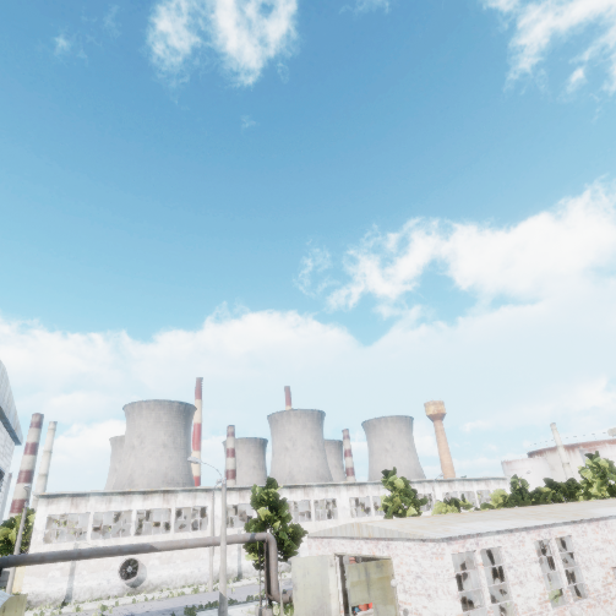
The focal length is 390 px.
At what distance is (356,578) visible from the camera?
1871 cm

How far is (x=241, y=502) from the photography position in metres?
45.8

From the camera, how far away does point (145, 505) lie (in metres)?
40.8

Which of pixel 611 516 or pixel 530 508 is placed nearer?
pixel 611 516

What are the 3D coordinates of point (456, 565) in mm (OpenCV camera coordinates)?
(13448, 23571, 34163)

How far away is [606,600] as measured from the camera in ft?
69.6

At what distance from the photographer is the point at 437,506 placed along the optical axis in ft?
130

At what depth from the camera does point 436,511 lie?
129ft

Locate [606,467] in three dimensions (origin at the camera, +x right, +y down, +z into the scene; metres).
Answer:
(41.58, 22.52, 53.99)

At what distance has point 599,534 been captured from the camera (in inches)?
924

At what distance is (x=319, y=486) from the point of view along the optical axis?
51.6 m

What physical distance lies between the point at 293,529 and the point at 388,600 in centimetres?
1300

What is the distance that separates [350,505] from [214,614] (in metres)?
31.9

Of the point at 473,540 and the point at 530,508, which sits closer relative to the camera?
the point at 473,540

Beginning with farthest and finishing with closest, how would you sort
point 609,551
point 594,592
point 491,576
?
point 491,576 → point 609,551 → point 594,592

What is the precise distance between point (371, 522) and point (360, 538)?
43.6 inches

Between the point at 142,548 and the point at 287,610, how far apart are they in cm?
1111

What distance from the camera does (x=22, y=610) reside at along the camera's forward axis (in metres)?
14.5

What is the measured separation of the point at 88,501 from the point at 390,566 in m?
33.6

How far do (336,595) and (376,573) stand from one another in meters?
5.75

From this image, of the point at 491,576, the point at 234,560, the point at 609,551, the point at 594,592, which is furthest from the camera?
the point at 234,560

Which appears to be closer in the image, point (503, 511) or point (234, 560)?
point (503, 511)

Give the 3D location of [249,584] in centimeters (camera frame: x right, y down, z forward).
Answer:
(-621, 2926, 3875)
